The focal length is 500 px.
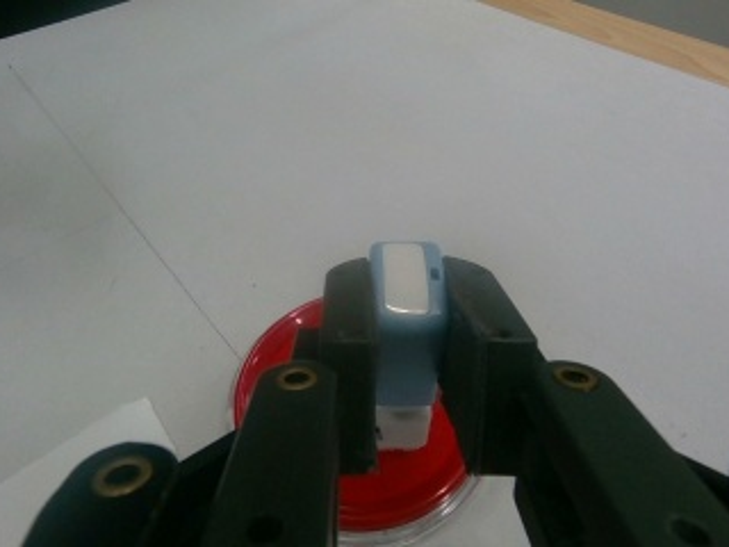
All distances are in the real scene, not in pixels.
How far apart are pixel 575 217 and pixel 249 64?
0.223 metres

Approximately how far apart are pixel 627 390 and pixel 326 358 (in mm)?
129

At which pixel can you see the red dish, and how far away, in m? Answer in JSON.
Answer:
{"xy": [397, 488], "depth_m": 0.131}

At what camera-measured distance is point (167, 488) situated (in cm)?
5.5

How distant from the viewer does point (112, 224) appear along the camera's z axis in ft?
0.731

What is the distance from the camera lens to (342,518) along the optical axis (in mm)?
126

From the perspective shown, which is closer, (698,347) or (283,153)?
(698,347)

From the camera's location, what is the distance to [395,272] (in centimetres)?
9.5

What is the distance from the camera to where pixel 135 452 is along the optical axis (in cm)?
6.0

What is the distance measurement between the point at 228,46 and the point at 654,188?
274mm

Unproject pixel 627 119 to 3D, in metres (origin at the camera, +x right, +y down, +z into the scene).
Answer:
(0.139, -0.081, 0.261)

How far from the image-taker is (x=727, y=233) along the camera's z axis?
20.4 cm

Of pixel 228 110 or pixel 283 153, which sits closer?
pixel 283 153

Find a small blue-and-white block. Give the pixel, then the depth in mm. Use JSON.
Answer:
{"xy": [404, 327], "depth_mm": 89}

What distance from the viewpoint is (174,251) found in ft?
0.692

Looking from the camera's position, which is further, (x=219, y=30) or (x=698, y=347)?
(x=219, y=30)

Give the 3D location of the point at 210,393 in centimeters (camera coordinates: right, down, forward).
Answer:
(-5.2, 4.0, 16.7)

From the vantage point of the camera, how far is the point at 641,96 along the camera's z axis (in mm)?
276

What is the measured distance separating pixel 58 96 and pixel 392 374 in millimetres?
309
